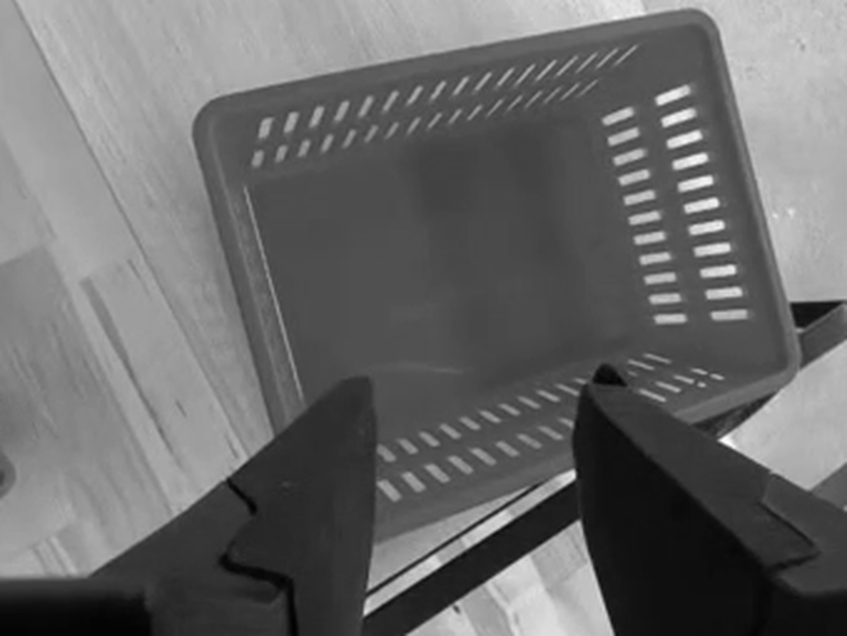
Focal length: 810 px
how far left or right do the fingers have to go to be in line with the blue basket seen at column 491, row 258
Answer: Probably 1.9cm to the right.
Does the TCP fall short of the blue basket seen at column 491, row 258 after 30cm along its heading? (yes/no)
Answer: No
